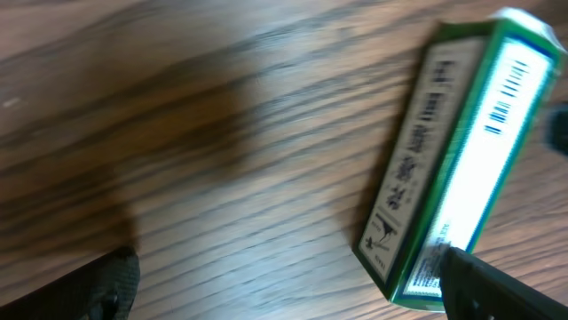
- Report the slim green box at 493,59's offset above or below the gripper's aim line in the tool frame. Answer in mm. A rough figure will do. Digits only. Count up as positive.
= 62
- Give the along-axis distance from the fingertip plane to the slim green box at 493,59. Answer in mm. A rough figure will do. Digits only.
= 16
- Determine whether the slim green box at 493,59 is positioned to the right of the gripper in the frame.
= Yep.
